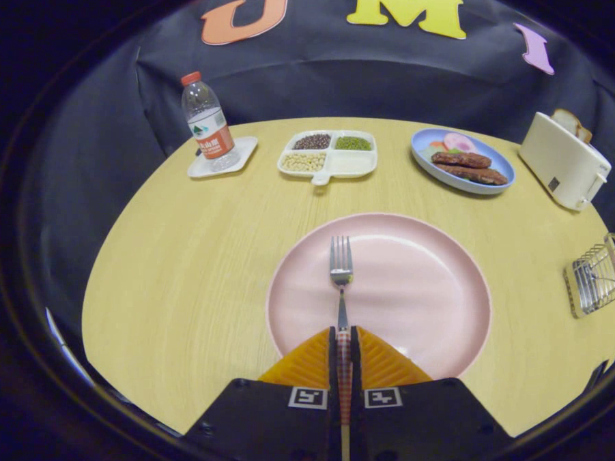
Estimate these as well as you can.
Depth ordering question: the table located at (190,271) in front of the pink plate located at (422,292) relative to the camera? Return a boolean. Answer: False
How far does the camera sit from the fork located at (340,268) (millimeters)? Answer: 208 millimeters
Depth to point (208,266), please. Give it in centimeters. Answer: 24.3 centimeters
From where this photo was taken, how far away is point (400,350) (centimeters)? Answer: 15.1 centimeters
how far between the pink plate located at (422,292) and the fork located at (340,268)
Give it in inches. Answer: 3.4 inches
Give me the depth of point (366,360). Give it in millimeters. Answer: 93 millimeters
